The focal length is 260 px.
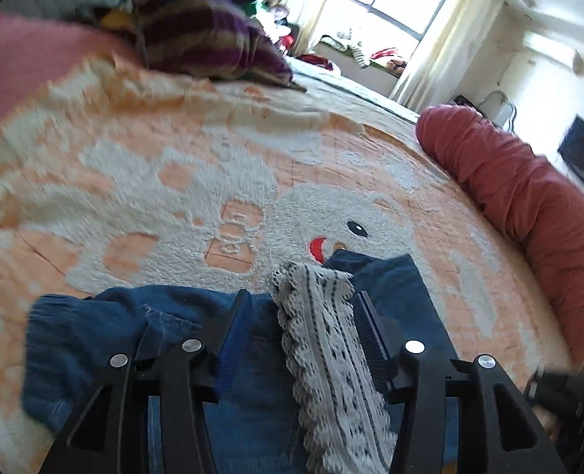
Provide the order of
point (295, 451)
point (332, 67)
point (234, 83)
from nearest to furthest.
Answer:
point (295, 451)
point (234, 83)
point (332, 67)

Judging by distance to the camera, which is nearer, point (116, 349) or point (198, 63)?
point (116, 349)

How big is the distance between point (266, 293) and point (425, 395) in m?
0.174

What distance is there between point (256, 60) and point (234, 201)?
22.76 inches

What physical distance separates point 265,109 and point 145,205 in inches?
12.86

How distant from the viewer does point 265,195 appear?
0.321 metres

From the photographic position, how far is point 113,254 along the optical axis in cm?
19.0

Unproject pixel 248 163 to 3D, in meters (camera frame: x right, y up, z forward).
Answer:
(-0.064, 0.107, 0.358)

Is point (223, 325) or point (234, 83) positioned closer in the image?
point (223, 325)

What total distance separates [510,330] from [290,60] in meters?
1.559

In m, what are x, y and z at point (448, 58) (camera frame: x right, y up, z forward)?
(1.726, 2.009, 1.935)

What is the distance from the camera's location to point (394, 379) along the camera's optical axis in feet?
0.213

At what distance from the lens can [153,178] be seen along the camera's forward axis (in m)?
0.267

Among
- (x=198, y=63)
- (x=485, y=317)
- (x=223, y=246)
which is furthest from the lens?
(x=198, y=63)

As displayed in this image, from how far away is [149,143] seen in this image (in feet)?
1.010

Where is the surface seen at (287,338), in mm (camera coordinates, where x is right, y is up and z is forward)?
(-4, -71, 168)

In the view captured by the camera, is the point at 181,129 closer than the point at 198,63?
Yes

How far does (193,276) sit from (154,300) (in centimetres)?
6.2

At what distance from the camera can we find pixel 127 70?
1.045 feet

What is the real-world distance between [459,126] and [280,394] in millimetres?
881

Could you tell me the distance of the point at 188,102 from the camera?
39.2cm

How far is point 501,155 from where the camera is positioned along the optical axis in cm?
53.5

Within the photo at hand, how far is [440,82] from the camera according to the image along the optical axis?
2.162 m
